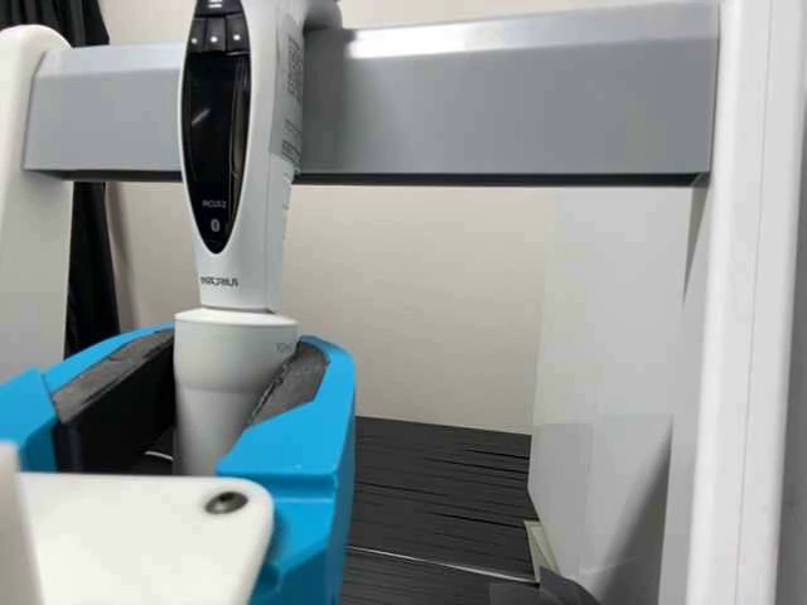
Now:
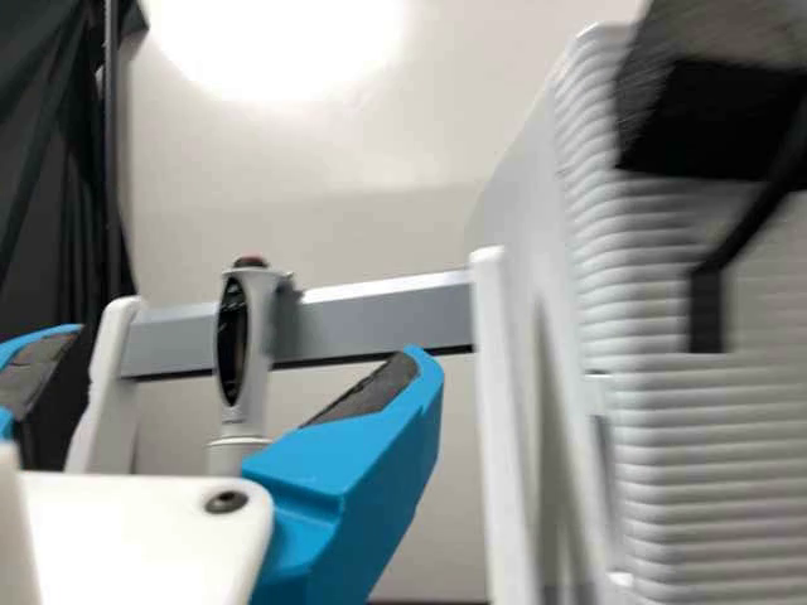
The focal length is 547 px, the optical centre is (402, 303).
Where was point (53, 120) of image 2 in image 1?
out of view
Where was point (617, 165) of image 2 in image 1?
out of view
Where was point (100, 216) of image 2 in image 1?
out of view
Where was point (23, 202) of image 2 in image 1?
out of view
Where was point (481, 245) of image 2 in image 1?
out of view
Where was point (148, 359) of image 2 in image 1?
[70, 143]
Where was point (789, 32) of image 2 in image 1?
out of view
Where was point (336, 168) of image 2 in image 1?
out of view
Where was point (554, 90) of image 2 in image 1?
out of view
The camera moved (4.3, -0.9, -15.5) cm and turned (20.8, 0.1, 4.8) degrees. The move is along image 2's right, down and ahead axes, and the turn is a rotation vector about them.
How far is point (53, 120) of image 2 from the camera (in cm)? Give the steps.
In image 1: out of view, so can't triangulate
Estimated depth ≈ 112.7 cm
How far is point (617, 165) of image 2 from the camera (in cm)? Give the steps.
In image 1: out of view, so can't triangulate
Estimated depth ≈ 23.5 cm
